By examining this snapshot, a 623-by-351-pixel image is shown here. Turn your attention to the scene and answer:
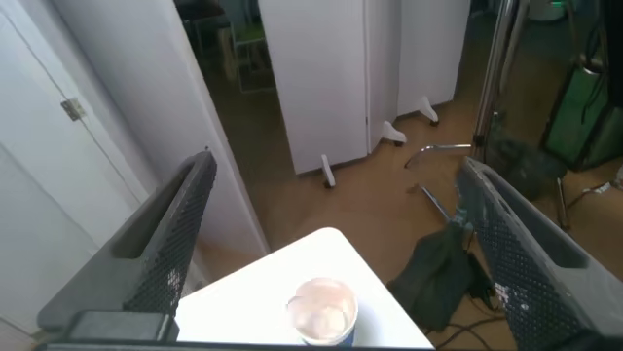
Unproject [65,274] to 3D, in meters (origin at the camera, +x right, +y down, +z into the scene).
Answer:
(-0.900, 0.352, 1.156)

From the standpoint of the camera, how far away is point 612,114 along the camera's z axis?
1.24m

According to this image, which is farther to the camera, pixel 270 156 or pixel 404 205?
pixel 270 156

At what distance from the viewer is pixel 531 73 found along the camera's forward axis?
2.18 m

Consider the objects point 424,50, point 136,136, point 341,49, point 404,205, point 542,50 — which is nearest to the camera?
point 136,136

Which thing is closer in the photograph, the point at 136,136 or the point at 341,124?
the point at 136,136

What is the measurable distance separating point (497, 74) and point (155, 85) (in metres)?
0.90

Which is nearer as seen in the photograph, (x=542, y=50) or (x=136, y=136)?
(x=136, y=136)

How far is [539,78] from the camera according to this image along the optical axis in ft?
6.96

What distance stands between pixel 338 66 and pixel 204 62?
1998 mm

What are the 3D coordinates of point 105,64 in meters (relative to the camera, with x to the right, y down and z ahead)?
(-0.563, -0.315, 0.865)

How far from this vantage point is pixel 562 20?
272.1cm

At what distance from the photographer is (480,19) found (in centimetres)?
283.1

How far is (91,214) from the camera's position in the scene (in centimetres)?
97.5

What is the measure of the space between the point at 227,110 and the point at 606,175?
7.103 feet

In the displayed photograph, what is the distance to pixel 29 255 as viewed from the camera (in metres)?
1.06

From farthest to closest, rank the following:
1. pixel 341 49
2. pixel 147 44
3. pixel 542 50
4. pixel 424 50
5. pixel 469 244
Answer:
pixel 542 50 > pixel 424 50 > pixel 341 49 > pixel 469 244 > pixel 147 44

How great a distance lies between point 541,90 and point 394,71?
1105 millimetres

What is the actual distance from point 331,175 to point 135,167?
925 mm

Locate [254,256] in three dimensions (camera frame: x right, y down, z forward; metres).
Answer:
(-0.235, 0.333, 1.358)

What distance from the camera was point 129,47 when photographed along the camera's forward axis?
81.2 centimetres

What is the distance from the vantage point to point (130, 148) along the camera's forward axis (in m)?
0.91

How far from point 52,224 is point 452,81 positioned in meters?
2.05
